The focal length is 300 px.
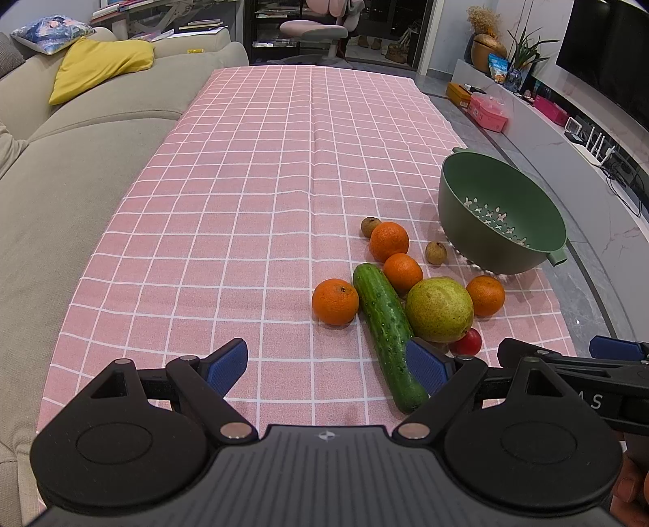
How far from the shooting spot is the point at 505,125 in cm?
170.0

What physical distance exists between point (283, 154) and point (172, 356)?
1.173ft

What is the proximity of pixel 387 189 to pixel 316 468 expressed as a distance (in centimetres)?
43.4

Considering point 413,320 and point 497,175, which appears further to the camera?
point 497,175

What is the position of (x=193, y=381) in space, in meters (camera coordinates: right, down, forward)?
(-0.040, 0.033, 0.080)

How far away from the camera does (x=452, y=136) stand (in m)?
0.606

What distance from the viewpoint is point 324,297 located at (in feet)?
0.905

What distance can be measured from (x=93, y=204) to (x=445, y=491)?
1.759ft

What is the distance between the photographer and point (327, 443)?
57mm

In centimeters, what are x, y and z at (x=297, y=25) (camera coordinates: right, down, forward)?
(-20.3, -171.3, 159.1)

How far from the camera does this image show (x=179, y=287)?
0.985 ft

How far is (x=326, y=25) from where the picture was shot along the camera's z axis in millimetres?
1583

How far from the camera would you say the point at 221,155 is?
462 millimetres

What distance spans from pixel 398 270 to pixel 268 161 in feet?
0.946

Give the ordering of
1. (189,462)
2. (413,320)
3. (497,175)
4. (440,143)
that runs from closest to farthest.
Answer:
1. (189,462)
2. (413,320)
3. (497,175)
4. (440,143)

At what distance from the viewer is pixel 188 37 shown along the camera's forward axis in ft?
3.279

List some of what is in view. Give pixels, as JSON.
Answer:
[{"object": "sofa", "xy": [61, 195]}]

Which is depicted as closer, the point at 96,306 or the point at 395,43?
the point at 96,306
